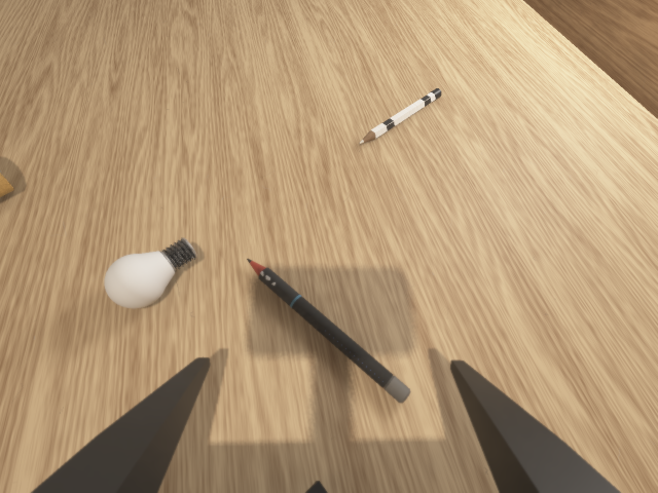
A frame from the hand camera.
[INFO] the bulb seen at (146, 274) side relative to gripper (left/right): left
[INFO] the pencil seen at (402, 115) lateral position vs fingertips (cm; count left as positive): -5.8
[INFO] L/R of the spot at pixel (299, 218) w.r.t. gripper: left
[INFO] gripper translation to the spot at pixel (213, 33) (cm; positive means left and down and forward): [11.5, -17.5, 27.1]
[INFO] the spot at pixel (180, 209) L-R distance from jaws (cm; count left as positive): 9.4
[INFO] forward gap from the fingertips along the approach axis to the pencil seen at (402, 115) (cm): 18.8
